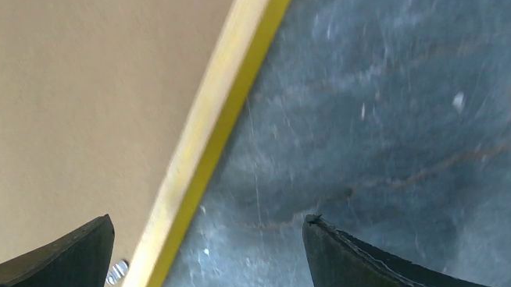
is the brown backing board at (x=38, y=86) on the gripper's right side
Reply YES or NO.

NO.

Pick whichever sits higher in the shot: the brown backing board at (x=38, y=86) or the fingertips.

In the shot, the brown backing board at (x=38, y=86) appears higher than the fingertips.

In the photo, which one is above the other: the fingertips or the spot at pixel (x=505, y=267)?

The fingertips appear above the spot at pixel (x=505, y=267) in the photo.

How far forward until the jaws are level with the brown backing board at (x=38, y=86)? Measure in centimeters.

12.5 centimeters or so.

